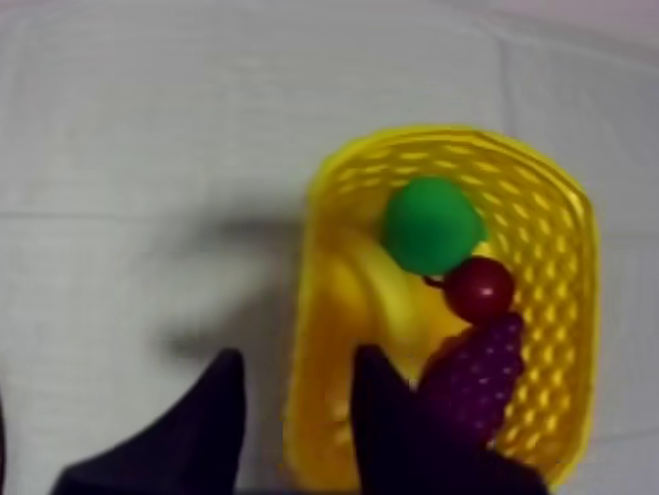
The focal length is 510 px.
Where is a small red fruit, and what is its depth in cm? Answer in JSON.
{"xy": [480, 288], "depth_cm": 32.2}
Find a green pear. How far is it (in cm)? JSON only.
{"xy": [429, 224], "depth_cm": 31.1}
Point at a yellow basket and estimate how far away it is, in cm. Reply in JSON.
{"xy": [559, 211], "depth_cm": 29.7}
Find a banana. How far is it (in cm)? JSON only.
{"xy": [379, 292], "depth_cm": 32.8}
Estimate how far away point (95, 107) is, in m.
0.360
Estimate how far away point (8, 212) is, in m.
0.342
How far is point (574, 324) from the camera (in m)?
0.287
